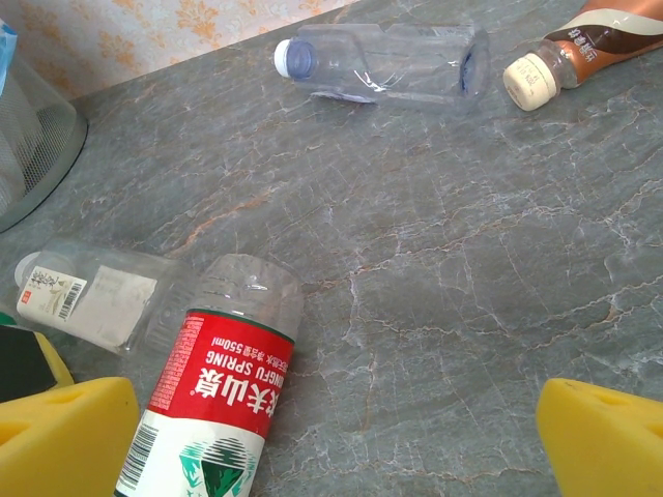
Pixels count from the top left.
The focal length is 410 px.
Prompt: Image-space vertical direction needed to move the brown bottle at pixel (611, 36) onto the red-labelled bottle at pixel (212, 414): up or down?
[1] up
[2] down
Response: [2] down

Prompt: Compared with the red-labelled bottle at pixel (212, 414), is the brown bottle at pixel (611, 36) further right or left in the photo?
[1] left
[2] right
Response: [2] right

